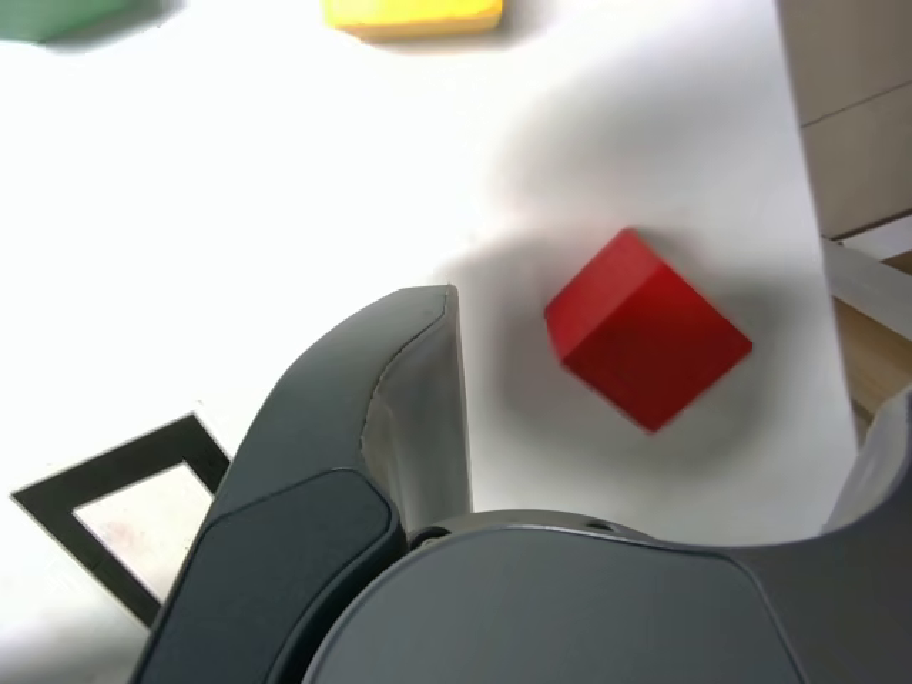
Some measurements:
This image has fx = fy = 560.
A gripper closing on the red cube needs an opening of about 5.3 cm.
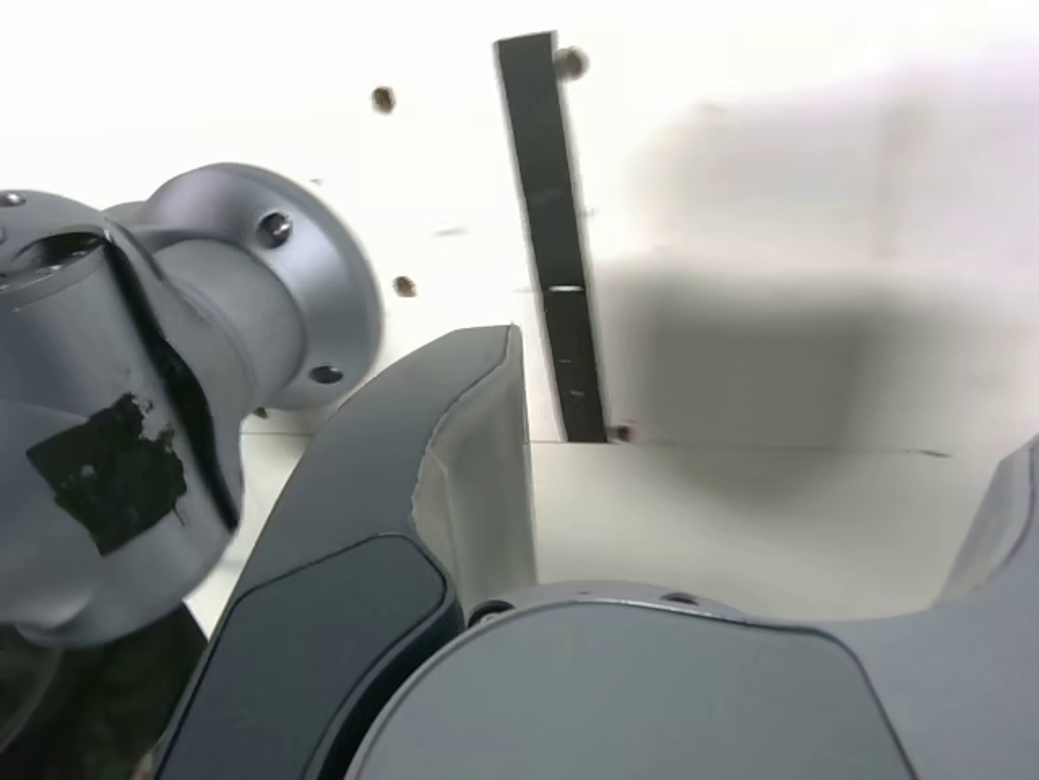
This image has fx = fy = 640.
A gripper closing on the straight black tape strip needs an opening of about 1.9 cm.
